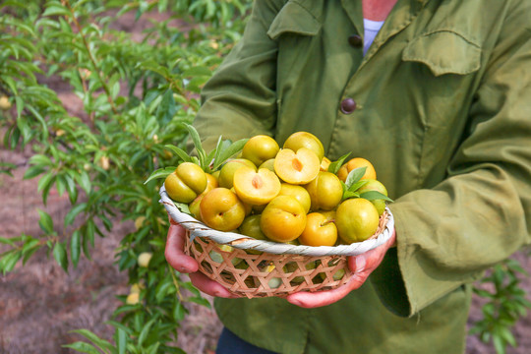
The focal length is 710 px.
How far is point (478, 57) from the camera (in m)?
0.937
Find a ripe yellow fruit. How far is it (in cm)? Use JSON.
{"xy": [356, 219], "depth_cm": 86.0}
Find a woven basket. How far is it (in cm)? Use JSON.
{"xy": [270, 258], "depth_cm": 84.5}
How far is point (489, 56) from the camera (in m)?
0.943
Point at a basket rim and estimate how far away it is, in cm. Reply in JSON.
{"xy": [271, 246], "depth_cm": 81.1}
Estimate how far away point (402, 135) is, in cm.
100.9
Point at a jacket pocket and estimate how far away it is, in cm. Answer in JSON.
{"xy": [443, 53], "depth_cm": 93.9}
